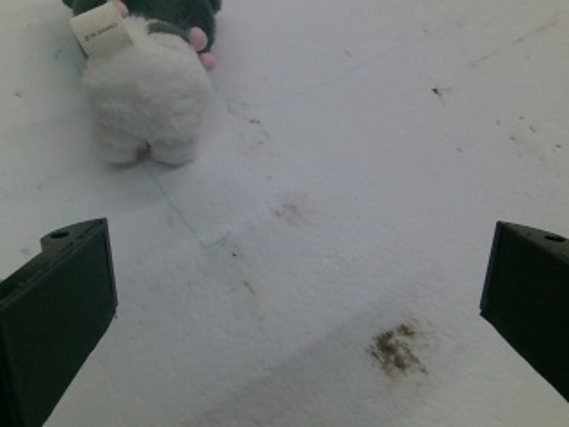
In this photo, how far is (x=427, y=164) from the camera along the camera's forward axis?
20.8cm

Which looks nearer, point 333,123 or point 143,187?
point 143,187

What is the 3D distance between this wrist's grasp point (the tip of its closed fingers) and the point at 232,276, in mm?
56

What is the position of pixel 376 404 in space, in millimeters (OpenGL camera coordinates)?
(34, -72, -146)

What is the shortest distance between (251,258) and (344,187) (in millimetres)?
60

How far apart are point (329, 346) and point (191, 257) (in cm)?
6.7

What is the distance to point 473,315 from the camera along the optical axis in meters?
0.17

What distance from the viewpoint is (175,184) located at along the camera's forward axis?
0.18 m

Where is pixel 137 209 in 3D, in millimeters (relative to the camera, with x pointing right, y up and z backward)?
(-66, 2, -168)

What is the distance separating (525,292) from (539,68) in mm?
239

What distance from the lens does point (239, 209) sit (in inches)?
6.96

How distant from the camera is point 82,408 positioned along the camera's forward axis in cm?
12.9

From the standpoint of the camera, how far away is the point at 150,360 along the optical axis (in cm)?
14.0

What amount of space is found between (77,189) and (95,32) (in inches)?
2.69

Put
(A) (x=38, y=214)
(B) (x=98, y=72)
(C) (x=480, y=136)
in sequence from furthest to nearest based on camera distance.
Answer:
(C) (x=480, y=136), (A) (x=38, y=214), (B) (x=98, y=72)

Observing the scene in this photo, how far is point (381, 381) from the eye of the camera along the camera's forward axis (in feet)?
0.49

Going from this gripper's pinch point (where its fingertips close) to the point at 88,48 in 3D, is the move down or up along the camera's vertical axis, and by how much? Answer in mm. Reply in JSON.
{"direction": "up", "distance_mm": 68}

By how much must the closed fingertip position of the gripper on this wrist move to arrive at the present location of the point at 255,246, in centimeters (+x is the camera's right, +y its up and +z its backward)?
(-1.5, -0.7, -5.5)

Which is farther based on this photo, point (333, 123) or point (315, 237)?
point (333, 123)

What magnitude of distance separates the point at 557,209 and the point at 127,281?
213mm

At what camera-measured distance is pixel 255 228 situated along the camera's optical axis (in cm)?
17.3

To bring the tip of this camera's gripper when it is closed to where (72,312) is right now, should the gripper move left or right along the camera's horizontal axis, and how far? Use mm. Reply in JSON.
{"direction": "left", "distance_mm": 43}

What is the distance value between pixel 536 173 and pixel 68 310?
23.3cm

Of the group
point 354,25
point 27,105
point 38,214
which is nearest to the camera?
point 38,214

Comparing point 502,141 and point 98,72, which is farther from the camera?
point 502,141

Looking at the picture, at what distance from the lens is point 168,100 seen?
144 mm

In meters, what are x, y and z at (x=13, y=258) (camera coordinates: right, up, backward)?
(-0.110, -0.018, -0.149)
